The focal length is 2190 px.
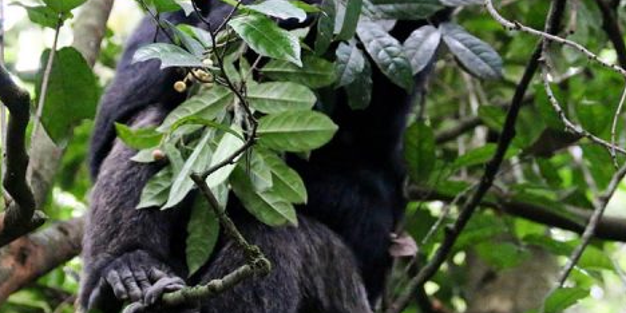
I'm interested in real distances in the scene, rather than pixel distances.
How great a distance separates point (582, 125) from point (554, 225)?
1.62 meters

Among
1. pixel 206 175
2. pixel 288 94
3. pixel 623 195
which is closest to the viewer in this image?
pixel 206 175

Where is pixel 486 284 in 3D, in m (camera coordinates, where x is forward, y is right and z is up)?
(10.82, 0.85, -0.63)

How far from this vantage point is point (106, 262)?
663 cm

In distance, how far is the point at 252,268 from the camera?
4.49 m

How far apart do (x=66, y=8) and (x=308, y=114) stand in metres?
0.67

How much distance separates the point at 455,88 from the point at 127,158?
450cm

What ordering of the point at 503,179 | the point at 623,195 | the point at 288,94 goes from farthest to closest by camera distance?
the point at 623,195 > the point at 503,179 > the point at 288,94

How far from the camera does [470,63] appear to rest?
618 cm

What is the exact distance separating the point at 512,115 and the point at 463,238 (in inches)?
59.6

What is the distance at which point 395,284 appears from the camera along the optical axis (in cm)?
986

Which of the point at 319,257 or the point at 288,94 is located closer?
the point at 288,94

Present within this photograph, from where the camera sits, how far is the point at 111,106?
798 cm

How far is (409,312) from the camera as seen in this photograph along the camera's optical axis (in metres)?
10.6

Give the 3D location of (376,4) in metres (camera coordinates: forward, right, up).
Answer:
(6.05, 0.18, 0.42)

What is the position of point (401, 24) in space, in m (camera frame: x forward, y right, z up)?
(7.61, 0.31, 0.46)

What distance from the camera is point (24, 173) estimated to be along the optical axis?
4623 millimetres

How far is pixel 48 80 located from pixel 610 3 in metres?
2.57

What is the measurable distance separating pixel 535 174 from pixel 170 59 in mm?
5071

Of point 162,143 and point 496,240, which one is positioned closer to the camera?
point 162,143

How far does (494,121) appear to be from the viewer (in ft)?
26.9

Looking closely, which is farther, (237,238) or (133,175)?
(133,175)

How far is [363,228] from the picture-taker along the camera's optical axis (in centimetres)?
788
